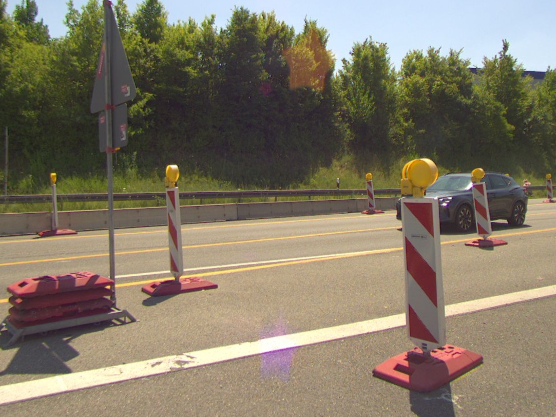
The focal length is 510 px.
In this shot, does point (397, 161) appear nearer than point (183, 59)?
No

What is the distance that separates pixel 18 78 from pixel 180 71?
9.56 meters

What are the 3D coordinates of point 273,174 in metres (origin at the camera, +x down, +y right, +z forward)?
(-1.88, -0.29, 29.56)

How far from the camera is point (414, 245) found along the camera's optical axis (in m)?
10.4

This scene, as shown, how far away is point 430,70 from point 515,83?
428 inches

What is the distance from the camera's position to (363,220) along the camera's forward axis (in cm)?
1634

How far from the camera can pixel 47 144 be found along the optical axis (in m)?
25.5

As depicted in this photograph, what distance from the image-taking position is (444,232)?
12506mm

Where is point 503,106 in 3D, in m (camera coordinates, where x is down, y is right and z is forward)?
(-8.15, 18.62, 42.56)

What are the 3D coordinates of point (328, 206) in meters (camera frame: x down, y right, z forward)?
(-0.08, 1.94, 19.90)

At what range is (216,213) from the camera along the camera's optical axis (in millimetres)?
16592

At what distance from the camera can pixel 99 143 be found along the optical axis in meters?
27.0

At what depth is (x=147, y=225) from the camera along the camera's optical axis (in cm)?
1482

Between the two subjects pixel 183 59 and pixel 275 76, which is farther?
pixel 275 76

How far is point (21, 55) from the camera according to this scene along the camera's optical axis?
2610cm

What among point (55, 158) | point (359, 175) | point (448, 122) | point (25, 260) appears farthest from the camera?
point (448, 122)

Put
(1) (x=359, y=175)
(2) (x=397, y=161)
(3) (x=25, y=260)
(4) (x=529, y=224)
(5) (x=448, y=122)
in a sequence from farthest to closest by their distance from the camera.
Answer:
(5) (x=448, y=122) > (2) (x=397, y=161) > (1) (x=359, y=175) > (4) (x=529, y=224) > (3) (x=25, y=260)

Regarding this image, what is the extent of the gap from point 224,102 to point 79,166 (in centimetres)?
984

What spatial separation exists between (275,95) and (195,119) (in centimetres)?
542

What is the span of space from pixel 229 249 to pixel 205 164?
19007 mm

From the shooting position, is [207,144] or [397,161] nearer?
[207,144]

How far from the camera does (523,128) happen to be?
4534cm

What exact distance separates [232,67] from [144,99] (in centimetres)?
722
